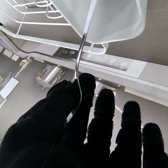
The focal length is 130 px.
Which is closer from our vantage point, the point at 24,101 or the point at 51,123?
the point at 51,123

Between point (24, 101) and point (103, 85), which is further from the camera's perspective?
point (24, 101)

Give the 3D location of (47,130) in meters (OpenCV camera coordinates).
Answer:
(-0.018, 0.024, 0.065)

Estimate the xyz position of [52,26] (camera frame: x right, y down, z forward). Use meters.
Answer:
(-0.104, -0.196, 0.446)

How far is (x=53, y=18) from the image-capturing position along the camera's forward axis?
15.34 inches

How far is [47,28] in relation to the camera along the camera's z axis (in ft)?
1.61

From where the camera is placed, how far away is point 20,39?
869 millimetres

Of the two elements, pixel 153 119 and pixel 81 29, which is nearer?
pixel 81 29

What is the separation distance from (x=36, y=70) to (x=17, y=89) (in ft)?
0.36

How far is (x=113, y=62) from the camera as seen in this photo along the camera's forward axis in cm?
39.5

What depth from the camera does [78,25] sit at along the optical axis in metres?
0.11

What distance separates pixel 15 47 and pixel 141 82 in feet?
2.78

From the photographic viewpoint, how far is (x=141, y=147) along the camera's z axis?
10.7 centimetres

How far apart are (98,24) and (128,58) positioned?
0.29 meters

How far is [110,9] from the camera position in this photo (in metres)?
0.11

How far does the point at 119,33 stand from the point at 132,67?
0.879 ft

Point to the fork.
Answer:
[79, 54]

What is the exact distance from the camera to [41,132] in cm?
6.3
